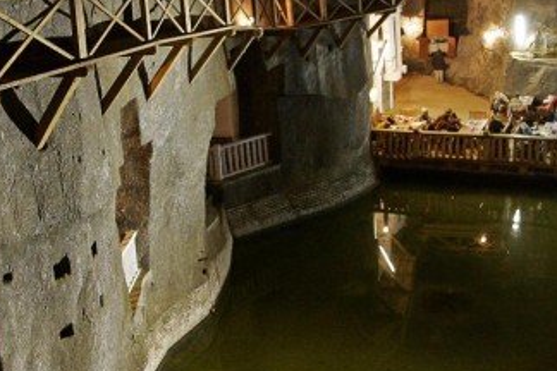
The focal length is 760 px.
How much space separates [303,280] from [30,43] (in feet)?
27.8

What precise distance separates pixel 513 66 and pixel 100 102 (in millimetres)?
16289

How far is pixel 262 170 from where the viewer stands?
15955mm

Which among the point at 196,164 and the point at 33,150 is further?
the point at 196,164

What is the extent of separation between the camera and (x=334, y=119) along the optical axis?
1686cm

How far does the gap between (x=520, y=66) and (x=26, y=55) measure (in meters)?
17.7

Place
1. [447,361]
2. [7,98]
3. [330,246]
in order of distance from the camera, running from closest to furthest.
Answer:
[7,98], [447,361], [330,246]

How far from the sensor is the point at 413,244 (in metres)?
15.4

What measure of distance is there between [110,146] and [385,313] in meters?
5.90

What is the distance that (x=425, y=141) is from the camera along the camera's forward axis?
18.8 metres

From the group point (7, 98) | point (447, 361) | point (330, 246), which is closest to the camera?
point (7, 98)

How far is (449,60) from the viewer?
2708cm

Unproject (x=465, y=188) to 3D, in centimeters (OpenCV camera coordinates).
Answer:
(446, 4, 1837)

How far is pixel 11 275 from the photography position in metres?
7.04

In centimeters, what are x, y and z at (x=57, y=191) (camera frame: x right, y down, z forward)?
(-223, 6, 754)

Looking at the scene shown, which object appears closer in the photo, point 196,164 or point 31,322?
point 31,322

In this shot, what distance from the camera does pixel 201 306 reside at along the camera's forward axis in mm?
12773

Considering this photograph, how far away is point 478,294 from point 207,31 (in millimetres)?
6932

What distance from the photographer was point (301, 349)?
11.7m

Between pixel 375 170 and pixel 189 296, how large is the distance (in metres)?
7.80

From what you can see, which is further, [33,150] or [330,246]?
[330,246]

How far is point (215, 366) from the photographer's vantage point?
38.0ft

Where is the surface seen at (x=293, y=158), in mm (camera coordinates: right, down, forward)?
(303, -590, 16408)
